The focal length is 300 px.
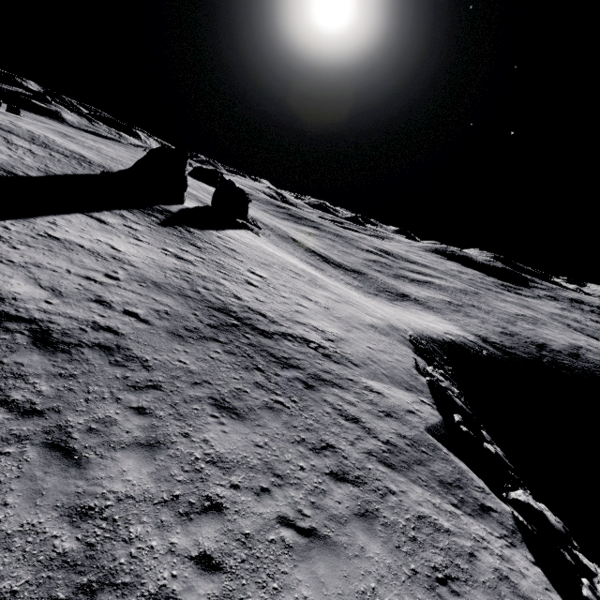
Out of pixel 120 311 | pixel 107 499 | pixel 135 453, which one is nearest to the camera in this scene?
pixel 107 499

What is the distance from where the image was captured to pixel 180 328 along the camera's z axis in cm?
1266

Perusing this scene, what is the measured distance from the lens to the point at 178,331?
40.7 ft

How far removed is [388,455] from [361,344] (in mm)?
9075

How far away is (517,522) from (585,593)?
85.0 inches

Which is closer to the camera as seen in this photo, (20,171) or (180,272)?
(180,272)

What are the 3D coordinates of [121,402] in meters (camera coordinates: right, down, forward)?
(-4.95, 2.85, 8.32)

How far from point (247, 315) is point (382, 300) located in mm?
52580

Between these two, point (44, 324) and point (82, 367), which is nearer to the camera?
point (82, 367)

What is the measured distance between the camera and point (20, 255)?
13023 mm

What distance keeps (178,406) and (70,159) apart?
36.3m

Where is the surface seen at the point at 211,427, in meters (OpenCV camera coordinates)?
(-2.57, 3.72, 8.72)

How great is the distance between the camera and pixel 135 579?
521cm

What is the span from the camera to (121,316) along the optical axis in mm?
11805

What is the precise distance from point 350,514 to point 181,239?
2249cm

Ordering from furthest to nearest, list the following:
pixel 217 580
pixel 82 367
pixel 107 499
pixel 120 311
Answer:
pixel 120 311
pixel 82 367
pixel 107 499
pixel 217 580

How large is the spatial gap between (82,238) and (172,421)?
1405 centimetres

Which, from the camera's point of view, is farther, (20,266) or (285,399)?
(20,266)

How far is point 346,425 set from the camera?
11109mm

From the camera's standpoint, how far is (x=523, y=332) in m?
76.2

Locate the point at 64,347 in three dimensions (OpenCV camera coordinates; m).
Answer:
(-7.28, 1.46, 9.27)

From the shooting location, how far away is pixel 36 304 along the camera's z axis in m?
10.5

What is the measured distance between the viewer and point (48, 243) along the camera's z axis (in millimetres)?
14961
